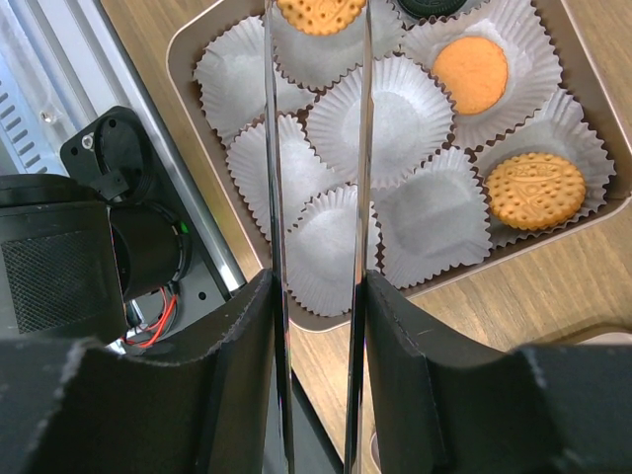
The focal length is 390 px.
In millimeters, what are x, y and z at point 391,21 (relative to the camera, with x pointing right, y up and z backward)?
(39, 119, -209)

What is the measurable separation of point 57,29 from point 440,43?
0.269 m

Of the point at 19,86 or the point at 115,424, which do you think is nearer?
the point at 115,424

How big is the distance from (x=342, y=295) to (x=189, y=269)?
11.3 cm

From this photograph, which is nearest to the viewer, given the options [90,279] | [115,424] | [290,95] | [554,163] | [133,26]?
[115,424]

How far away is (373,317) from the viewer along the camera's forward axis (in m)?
0.116

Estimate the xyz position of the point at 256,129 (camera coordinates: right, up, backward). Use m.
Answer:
(-0.037, 0.064, -0.223)

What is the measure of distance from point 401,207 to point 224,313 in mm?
147

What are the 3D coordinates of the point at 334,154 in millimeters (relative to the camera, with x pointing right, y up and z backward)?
(8, 49, -222)

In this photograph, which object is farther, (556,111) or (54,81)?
(54,81)

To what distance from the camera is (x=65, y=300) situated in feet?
0.529

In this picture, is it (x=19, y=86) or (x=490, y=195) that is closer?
(x=490, y=195)

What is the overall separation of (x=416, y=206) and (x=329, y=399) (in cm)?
14.8

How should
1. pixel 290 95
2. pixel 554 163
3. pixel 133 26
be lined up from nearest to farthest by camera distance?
1. pixel 554 163
2. pixel 290 95
3. pixel 133 26

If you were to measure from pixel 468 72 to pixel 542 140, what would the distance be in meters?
0.054

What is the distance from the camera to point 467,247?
0.207 m

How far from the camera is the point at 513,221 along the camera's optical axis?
19.8 centimetres

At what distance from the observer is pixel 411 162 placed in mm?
217

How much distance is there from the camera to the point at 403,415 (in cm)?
7.9

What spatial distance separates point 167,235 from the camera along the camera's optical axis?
250 mm

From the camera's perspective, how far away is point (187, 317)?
0.914ft

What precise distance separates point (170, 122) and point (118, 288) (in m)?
0.137

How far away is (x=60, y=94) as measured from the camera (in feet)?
0.923
